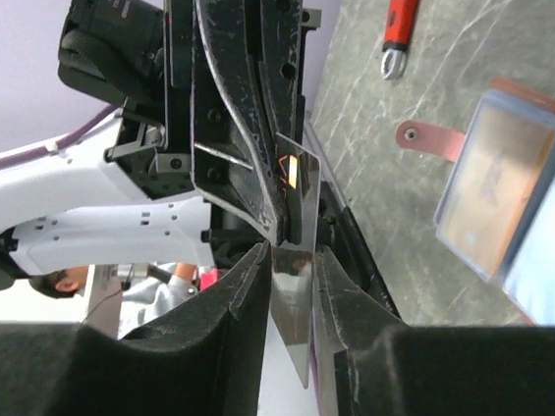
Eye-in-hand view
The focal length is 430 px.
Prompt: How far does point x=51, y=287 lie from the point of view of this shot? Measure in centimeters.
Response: 152.2 cm.

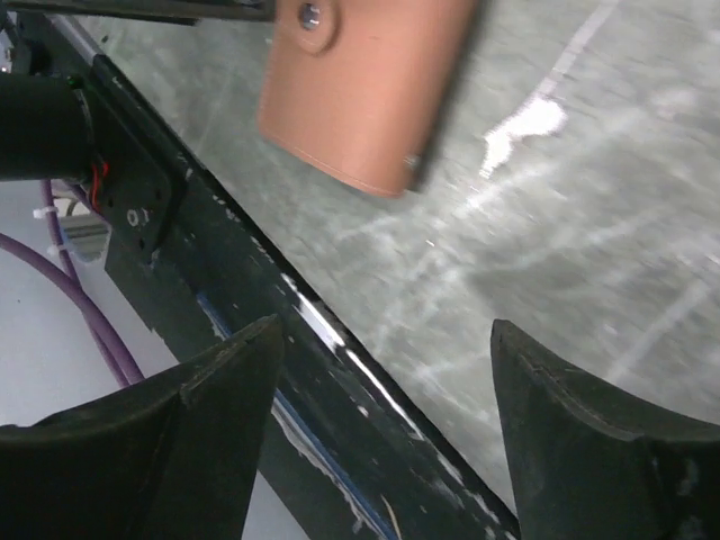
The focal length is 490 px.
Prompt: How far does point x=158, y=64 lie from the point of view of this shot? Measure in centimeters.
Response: 28.9 cm.

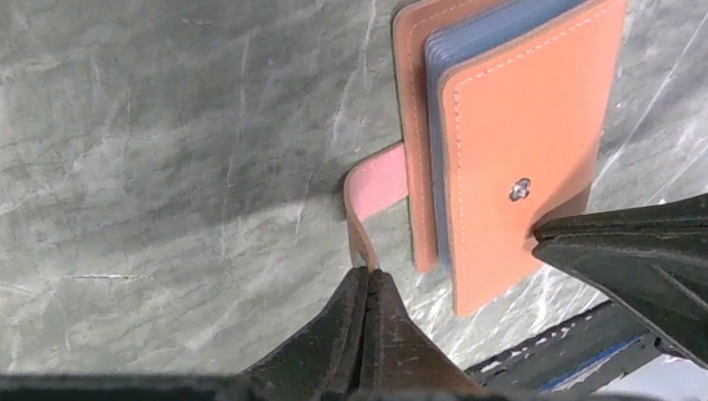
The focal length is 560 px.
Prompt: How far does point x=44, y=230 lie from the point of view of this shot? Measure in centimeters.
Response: 13.2 cm.

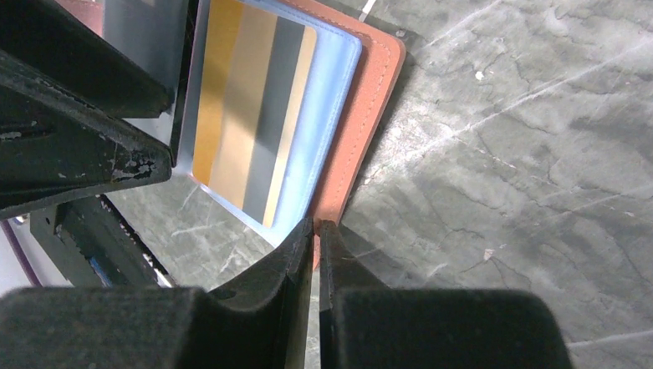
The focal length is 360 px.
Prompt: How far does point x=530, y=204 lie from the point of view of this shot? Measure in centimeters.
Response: 11.1 cm.

